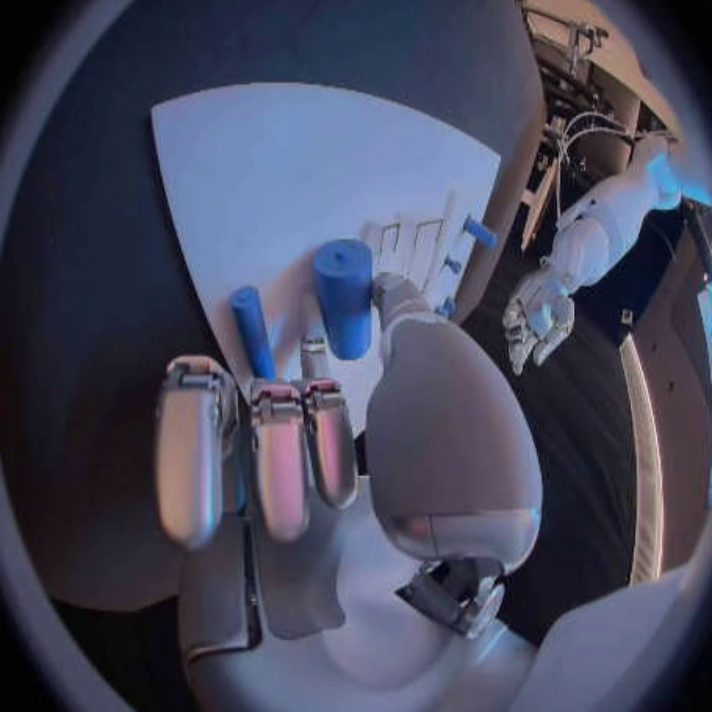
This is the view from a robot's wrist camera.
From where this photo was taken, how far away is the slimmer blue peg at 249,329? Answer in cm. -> 9.4cm
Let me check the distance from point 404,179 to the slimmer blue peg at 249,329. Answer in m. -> 0.123m
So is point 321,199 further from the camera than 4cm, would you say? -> Yes
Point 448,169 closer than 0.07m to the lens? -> No
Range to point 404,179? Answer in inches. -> 4.8in
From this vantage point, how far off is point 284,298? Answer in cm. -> 10.9cm
